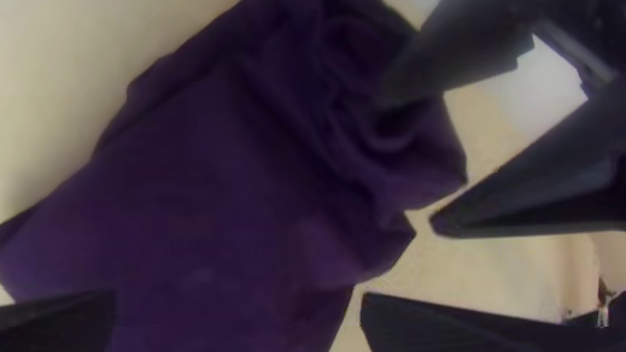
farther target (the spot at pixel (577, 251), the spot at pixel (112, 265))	The spot at pixel (577, 251)
